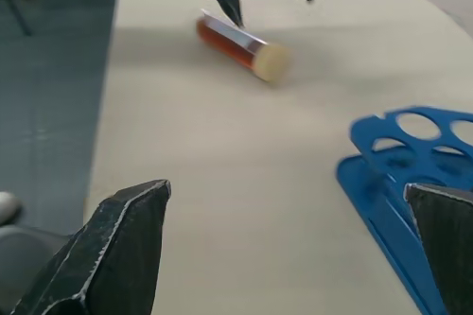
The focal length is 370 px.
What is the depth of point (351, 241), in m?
0.232
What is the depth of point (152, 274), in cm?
8.3
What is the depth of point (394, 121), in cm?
24.7
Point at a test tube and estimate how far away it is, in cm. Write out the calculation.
Location: (268, 60)
Edges: (234, 60), (248, 33)
Apparent span = √((248 − 234)² + (60 − 33)²) = 30 px
Physical span ≈ 2.7 cm
Distance = focal length × physical span / apparent span = 370 × 2.7 / 30 = 33.3 cm
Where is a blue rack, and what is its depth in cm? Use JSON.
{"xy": [394, 162], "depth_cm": 23.0}
